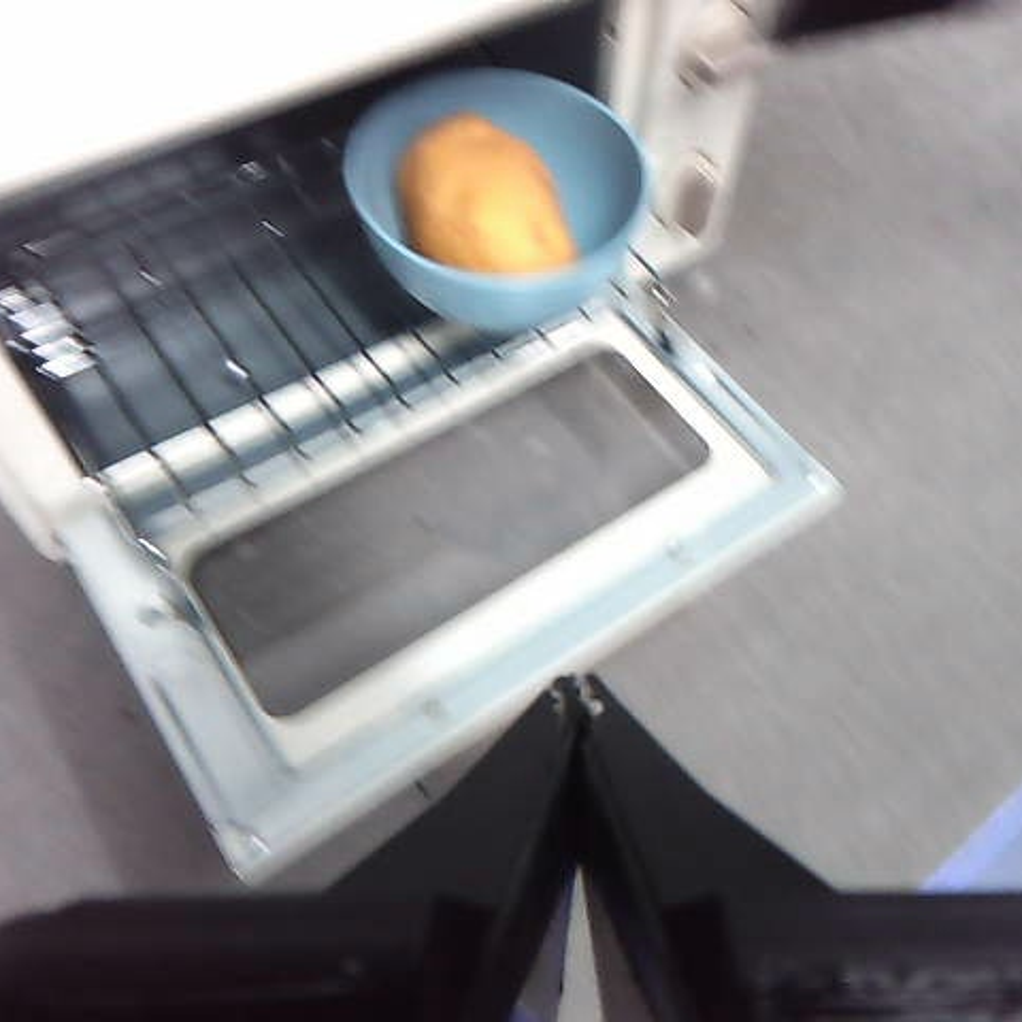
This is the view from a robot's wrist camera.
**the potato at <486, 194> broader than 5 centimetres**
Yes

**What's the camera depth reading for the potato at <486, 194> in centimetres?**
Roughly 39.0 centimetres

